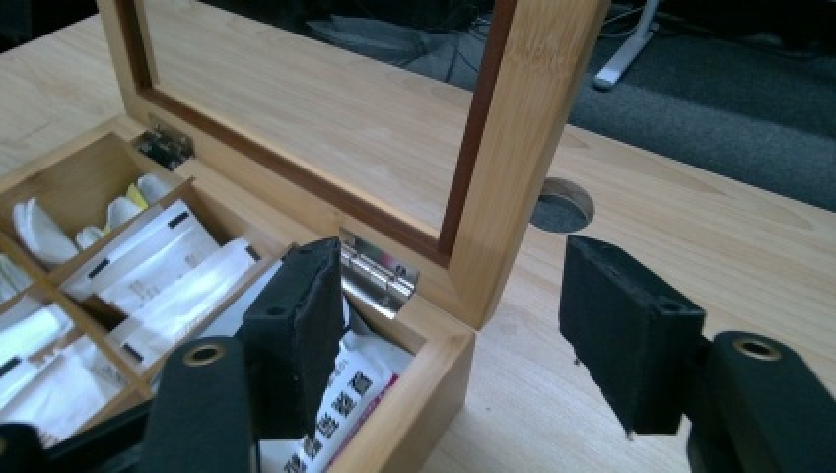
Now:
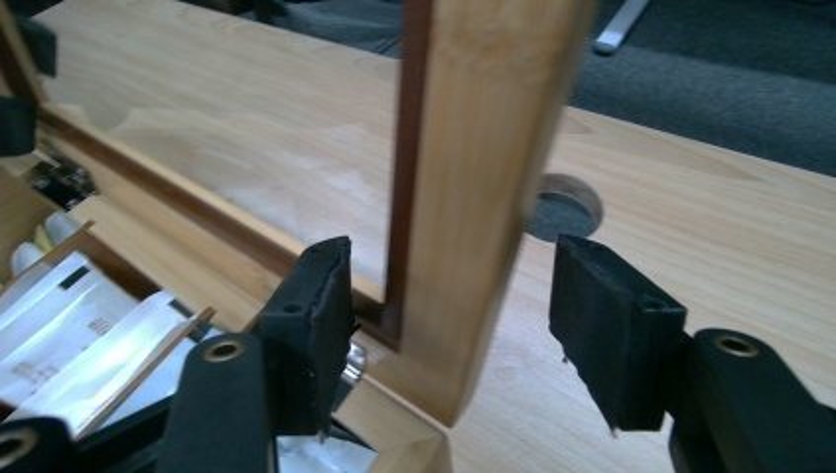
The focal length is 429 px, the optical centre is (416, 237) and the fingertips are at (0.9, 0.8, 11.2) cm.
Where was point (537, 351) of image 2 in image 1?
[536, 315]
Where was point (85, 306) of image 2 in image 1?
[183, 243]
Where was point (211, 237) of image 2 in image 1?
[300, 189]
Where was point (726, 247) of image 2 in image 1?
[692, 244]
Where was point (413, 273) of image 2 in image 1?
[461, 226]
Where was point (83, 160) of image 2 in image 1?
[189, 130]
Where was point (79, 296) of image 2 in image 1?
[180, 235]
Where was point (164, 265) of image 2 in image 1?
[254, 211]
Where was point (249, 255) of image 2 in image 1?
[331, 202]
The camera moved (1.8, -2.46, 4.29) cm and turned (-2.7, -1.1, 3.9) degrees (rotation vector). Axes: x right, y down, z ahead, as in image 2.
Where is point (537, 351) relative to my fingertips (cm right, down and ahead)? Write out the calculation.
Match in image 1: (536, 315)
Lens distortion: small
Corrected for the turn = (536, 315) rotated by (2.7, 1.1, -3.9) degrees = (548, 286)
Shift in y = 286 - 351 = -65 px
Pixels from centre = 286 - 237 = 49 px
Depth = (focal length · move down - pixels from centre · move ahead) / shift = (429 · (-2.46) - 49 · 4.29) / (-65) = (-1055.34 - 210.21) / (-65) = -1265.55 / (-65) = 19.5 cm
Right of the camera = (x - centre x) · depth / focal length = (537 - 416) · 19.5 / 429 = 5.5 cm
Down from the camera = (y - centre y) · depth / focal length = (351 - 237) · 19.5 / 429 = 5.2 cm
From the fingertips = (right, down, depth) - fingertips = (5.5, 5.2, 19.5) - (0.9, 0.8, 11.2) = (4.6, 4.4, 8.3) cm
Between the fingers? no
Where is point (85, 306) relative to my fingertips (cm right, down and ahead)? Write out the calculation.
Match in image 1: (183, 243)
Lens distortion: small
Corrected for the turn = (183, 243) rotated by (2.7, 1.1, -3.9) degrees = (194, 238)
Shift in x = 194 - 85 = 109 px
Pixels from centre = 194 - 416 = -222 px
Depth = (focal length · move right - pixels from centre · move ahead) / shift = (429 · 1.8 - (-222) · 4.29) / 109 = (772.2 - (-952.38)) / 109 = 1724.58 / 109 = 15.8 cm
Right of the camera = (x - centre x) · depth / focal length = (85 - 416) · 15.8 / 429 = -12.2 cm
Down from the camera = (y - centre y) · depth / focal length = (306 - 237) · 15.8 / 429 = 2.5 cm
From the fingertips = (right, down, depth) - fingertips = (-12.2, 2.5, 15.8) - (0.9, 0.8, 11.2) = (-13.1, 1.7, 4.6) cm
Between the fingers? no
